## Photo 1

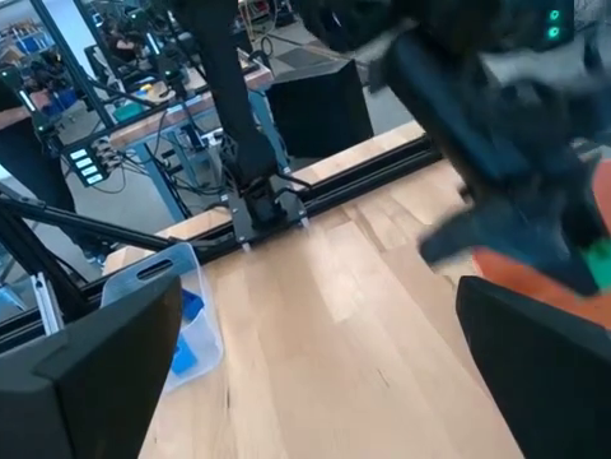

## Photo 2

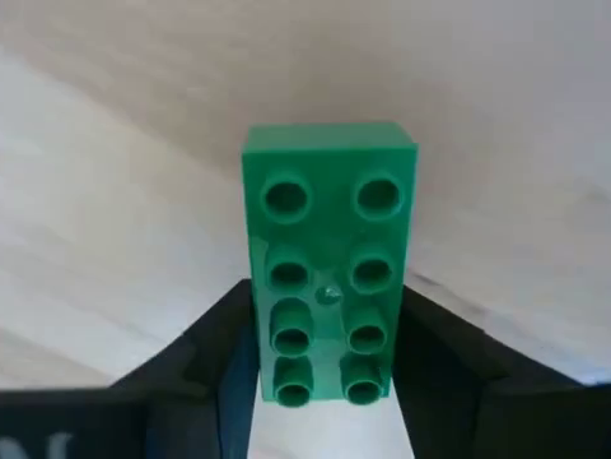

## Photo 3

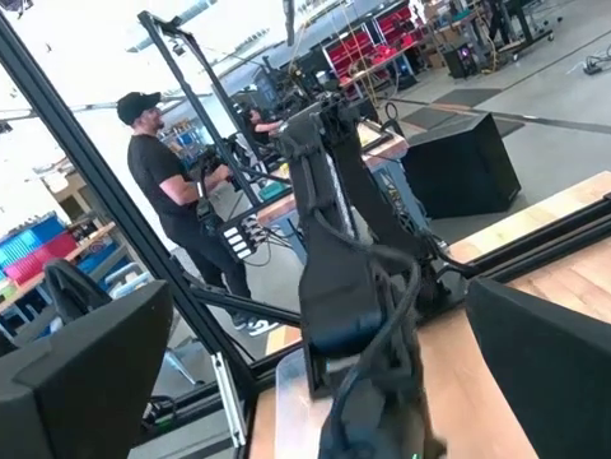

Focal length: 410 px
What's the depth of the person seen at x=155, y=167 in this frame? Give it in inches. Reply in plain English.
The depth of the person seen at x=155, y=167 is 83.2 inches.

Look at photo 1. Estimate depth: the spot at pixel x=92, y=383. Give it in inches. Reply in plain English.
Along the camera's viewing axis, the spot at pixel x=92, y=383 is 2.5 inches out.

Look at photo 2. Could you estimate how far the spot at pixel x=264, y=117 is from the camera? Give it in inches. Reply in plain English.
From the lens, the spot at pixel x=264, y=117 is about 4.0 inches away.

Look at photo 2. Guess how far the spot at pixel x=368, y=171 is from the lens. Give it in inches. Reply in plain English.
The camera sees the spot at pixel x=368, y=171 at a depth of 2.8 inches.

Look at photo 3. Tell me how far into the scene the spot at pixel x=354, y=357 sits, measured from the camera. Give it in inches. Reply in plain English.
The spot at pixel x=354, y=357 sits 11.9 inches from the camera.

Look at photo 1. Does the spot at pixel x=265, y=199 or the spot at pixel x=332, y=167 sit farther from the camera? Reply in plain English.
Between the spot at pixel x=265, y=199 and the spot at pixel x=332, y=167, the more distant from the lens is the spot at pixel x=332, y=167.

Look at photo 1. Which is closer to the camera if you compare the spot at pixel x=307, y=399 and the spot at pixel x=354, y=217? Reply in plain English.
Of the spot at pixel x=307, y=399 and the spot at pixel x=354, y=217, nearest the camera position is the spot at pixel x=307, y=399.

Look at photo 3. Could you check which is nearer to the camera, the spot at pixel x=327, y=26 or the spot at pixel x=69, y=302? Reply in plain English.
The spot at pixel x=327, y=26 and the spot at pixel x=69, y=302 differ in depth, and the closer of them is the spot at pixel x=69, y=302.

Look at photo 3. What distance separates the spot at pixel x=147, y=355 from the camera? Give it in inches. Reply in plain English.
The estimated depth of the spot at pixel x=147, y=355 from the camera is 3.4 inches.

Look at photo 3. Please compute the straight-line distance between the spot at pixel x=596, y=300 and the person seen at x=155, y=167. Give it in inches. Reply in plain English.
Taking depth into account, the spot at pixel x=596, y=300 and the person seen at x=155, y=167 are 78.4 inches apart.

